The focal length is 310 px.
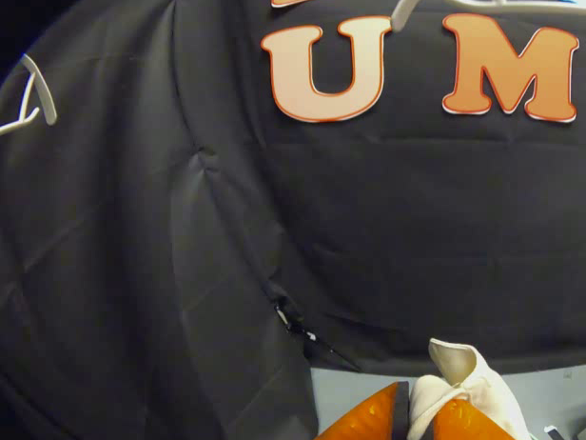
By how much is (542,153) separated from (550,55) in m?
0.299

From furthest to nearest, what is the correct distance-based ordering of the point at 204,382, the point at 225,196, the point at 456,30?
the point at 225,196
the point at 204,382
the point at 456,30

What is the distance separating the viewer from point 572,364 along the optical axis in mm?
648

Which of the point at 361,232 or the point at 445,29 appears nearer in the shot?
the point at 445,29

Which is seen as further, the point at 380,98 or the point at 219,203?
the point at 219,203

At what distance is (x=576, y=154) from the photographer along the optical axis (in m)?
0.488

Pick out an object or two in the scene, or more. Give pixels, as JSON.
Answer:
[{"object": "garment", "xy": [468, 381]}]

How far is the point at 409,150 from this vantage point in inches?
26.79

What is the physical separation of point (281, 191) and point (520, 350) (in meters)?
1.055

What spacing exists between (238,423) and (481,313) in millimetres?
852

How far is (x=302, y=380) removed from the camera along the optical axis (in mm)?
944

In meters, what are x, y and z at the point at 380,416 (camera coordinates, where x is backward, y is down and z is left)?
(-0.097, 0.090, -0.027)

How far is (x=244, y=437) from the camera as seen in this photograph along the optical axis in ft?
2.163

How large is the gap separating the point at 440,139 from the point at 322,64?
1.192 ft

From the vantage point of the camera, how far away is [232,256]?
89.3 cm

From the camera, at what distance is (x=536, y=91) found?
490 mm

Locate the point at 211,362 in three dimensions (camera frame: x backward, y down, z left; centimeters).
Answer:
(-71.1, 40.0, 24.8)

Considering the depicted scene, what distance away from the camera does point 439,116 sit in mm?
621
